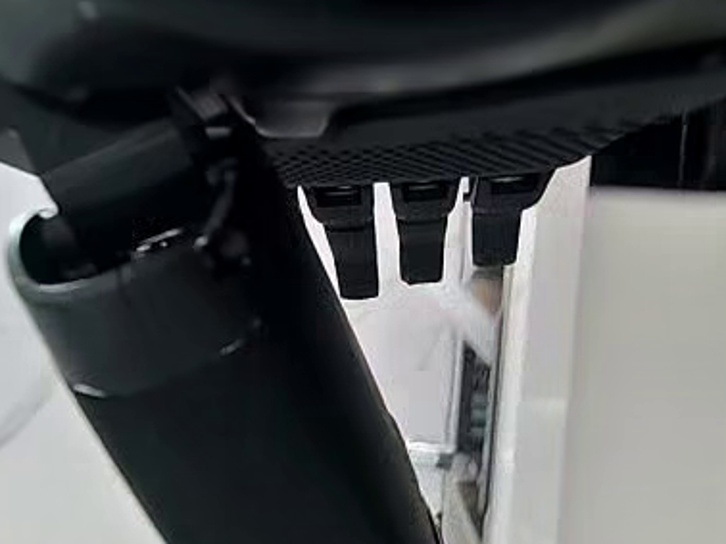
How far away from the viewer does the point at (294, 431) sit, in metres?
0.06m from the camera.
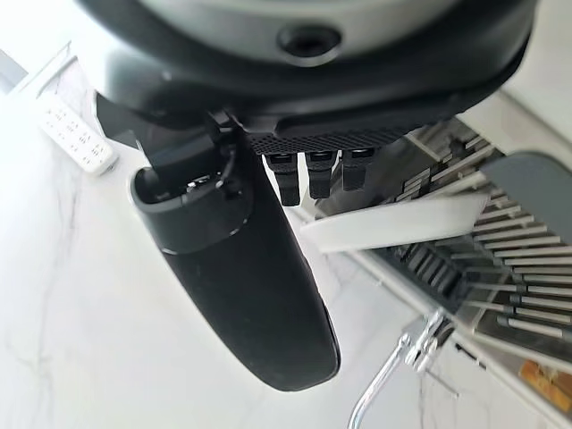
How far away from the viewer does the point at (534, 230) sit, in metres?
0.24m from the camera.
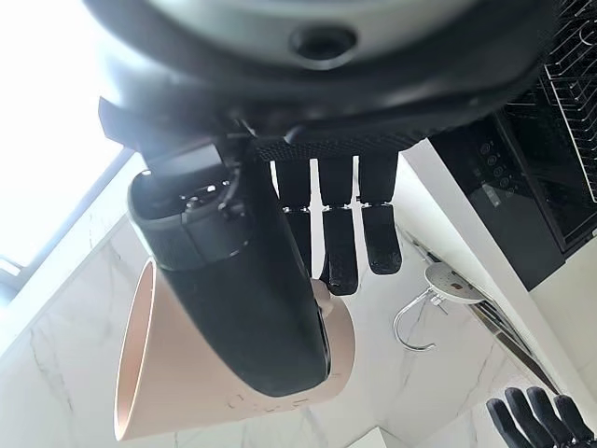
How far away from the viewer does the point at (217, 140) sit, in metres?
0.06m from the camera.
